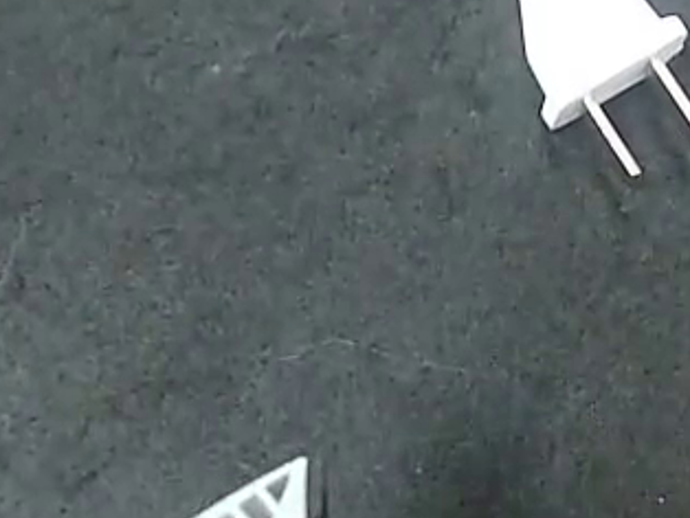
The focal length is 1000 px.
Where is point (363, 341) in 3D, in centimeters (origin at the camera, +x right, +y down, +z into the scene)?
(0.3, 1.3, 16.2)

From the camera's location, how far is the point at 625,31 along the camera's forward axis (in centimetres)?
15.9

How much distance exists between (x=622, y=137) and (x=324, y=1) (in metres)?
0.055

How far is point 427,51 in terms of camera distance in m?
0.171

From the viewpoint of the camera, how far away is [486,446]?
15.9cm

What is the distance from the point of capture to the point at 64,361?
0.532ft

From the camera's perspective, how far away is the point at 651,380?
16.1 centimetres

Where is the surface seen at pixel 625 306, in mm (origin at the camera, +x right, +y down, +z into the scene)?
(46, 8, 163)

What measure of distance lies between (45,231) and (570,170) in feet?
0.286

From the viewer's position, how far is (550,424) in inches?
6.29

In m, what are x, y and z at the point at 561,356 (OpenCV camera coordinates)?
(0.035, 0.016, 0.162)

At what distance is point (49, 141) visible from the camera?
6.63 inches

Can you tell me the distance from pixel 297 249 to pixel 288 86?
0.027m

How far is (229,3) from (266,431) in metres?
0.072

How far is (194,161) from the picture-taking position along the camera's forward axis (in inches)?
6.60

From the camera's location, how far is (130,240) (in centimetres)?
16.6

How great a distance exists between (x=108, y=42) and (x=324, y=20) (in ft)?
0.118

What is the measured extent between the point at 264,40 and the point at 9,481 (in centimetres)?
8.3
